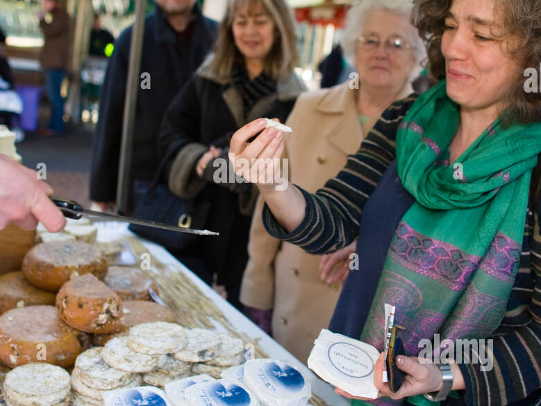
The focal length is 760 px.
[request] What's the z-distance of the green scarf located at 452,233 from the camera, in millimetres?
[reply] Approximately 1201 mm.
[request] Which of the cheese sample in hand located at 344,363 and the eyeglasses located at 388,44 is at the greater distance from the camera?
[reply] The eyeglasses.
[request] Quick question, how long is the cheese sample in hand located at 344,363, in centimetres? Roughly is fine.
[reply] Approximately 12 cm.
